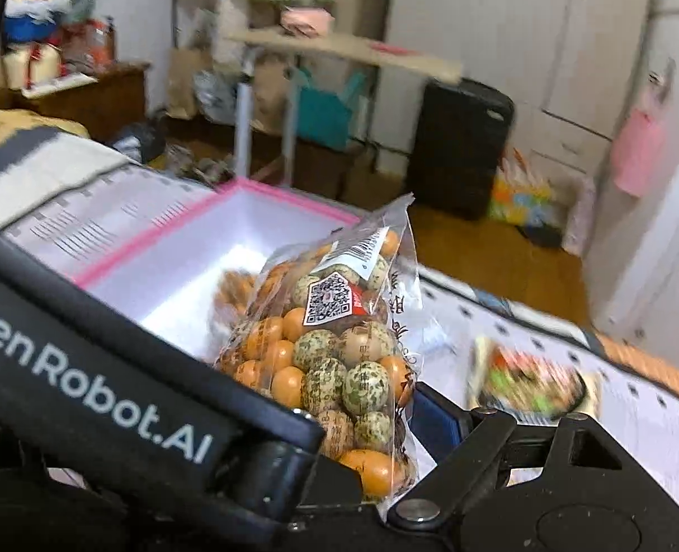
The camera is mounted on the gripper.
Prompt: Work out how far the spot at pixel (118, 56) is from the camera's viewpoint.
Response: 1.40m

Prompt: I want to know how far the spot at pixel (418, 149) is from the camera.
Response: 1.55m

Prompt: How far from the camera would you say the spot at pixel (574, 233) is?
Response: 1.59m

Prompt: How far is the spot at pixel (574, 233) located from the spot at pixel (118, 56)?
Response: 2.07m

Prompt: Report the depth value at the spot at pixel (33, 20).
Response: 0.81m

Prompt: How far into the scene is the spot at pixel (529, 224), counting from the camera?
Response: 1.69m

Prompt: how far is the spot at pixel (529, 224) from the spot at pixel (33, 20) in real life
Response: 2.00m

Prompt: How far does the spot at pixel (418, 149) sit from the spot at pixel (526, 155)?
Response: 0.50m

